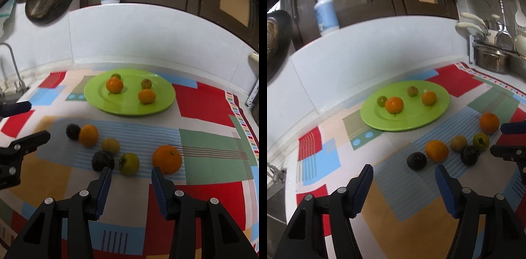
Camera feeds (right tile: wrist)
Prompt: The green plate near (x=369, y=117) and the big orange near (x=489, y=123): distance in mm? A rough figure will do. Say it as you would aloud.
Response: two hundred forty-one millimetres

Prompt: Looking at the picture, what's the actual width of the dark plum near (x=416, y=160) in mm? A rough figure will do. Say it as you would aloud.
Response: twenty-eight millimetres

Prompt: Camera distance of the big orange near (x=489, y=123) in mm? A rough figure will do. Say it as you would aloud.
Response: one hundred seventy-four millimetres

